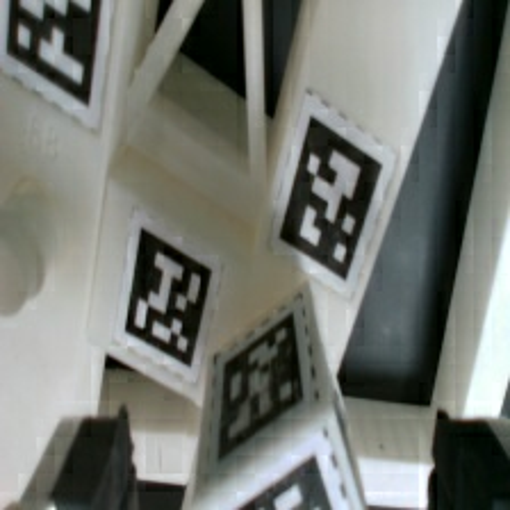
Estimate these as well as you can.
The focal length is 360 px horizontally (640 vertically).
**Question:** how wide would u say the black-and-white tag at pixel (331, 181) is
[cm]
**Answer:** Looks like 2.7 centimeters.

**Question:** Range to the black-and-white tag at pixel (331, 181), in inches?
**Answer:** About 3.8 inches from the camera.

